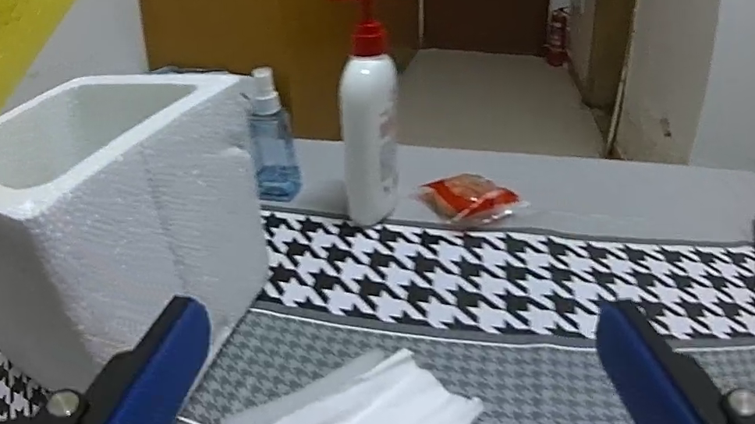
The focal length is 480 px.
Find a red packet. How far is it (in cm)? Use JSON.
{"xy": [468, 196], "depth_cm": 42.1}
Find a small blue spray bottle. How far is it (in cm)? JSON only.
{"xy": [270, 148], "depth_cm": 44.6}
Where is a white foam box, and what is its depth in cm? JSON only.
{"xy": [113, 211], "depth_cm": 18.7}
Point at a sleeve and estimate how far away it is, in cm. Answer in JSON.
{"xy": [18, 23], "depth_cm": 16.4}
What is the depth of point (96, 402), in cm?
6.6
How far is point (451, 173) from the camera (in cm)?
50.2
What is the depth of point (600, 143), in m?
2.334
